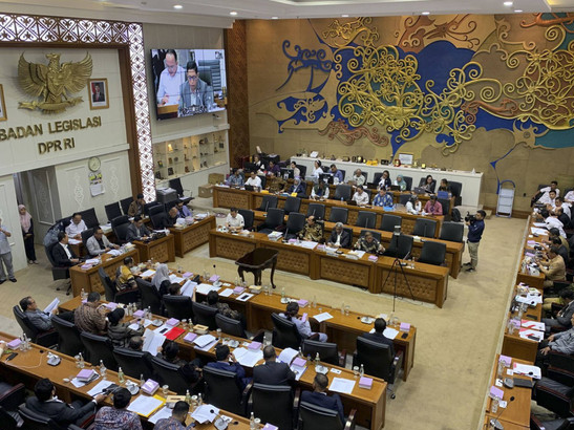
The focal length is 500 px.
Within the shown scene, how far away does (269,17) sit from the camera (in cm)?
1437

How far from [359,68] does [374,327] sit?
11441 mm

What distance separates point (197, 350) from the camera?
23.3 feet

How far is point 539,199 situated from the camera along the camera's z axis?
1417cm

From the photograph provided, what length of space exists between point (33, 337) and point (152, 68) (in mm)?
9304

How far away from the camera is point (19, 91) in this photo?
37.7ft

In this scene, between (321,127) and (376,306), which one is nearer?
(376,306)

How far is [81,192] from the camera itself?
13384 mm

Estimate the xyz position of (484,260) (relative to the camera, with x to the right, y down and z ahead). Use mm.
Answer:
(4807, 1113, 12055)

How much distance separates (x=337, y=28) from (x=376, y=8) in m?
5.25

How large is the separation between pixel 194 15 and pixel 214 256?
8022 mm

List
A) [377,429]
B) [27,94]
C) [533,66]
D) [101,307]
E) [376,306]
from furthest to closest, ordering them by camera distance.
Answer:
[533,66]
[27,94]
[376,306]
[101,307]
[377,429]

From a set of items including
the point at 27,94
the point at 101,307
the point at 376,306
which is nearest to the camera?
the point at 101,307

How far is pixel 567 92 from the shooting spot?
1407 cm

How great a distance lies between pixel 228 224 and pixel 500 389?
764 centimetres

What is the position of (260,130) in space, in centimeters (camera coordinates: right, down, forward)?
(-100, -323, 1935)

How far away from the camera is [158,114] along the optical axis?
15229 mm

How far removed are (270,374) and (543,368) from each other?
3.95m

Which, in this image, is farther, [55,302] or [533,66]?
[533,66]

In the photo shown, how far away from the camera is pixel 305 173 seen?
1773 centimetres

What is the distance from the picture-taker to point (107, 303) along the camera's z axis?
27.8 ft

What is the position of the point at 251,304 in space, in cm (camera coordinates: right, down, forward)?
(-61, 153, 856)
